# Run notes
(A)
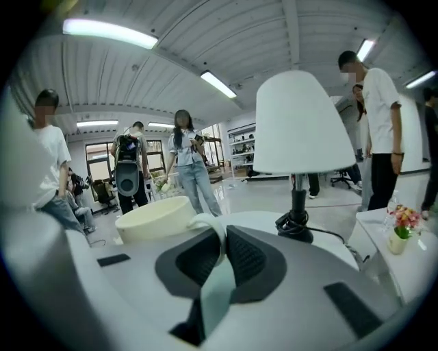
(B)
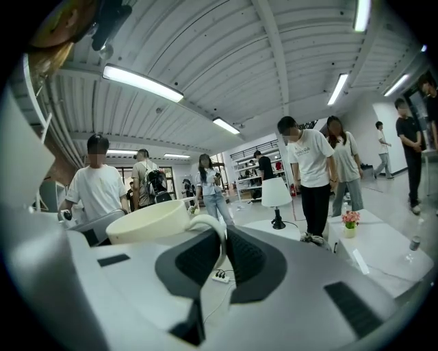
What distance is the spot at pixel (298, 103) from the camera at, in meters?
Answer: 2.27 m
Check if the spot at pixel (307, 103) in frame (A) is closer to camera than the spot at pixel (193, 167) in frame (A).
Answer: yes
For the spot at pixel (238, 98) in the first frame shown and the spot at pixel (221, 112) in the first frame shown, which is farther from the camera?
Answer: the spot at pixel (221, 112) in the first frame shown
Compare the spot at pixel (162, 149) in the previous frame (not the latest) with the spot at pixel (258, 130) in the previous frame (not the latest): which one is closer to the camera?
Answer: the spot at pixel (258, 130) in the previous frame (not the latest)
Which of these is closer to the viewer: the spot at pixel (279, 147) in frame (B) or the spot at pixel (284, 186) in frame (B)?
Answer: the spot at pixel (284, 186) in frame (B)
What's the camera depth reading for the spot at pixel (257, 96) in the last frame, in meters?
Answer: 2.07 m
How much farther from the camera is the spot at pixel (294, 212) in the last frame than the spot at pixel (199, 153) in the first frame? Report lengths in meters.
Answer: 0.81 m
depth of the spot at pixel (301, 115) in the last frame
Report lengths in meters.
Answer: 2.93 m
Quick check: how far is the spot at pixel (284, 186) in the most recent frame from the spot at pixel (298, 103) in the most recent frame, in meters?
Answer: 3.29 m
